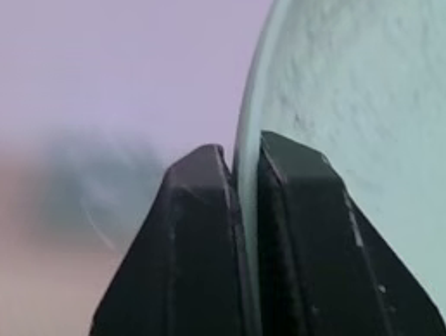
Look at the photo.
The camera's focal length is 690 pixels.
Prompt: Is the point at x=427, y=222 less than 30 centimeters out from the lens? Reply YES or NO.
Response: YES

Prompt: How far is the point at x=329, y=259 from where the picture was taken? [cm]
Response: 7.1 centimeters

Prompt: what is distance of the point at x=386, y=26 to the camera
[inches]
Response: 5.3 inches

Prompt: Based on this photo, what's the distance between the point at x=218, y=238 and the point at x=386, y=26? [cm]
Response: 7.9 centimeters

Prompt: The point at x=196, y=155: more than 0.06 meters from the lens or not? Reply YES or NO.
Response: YES

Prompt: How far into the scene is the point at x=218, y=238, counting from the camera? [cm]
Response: 7.2 centimeters

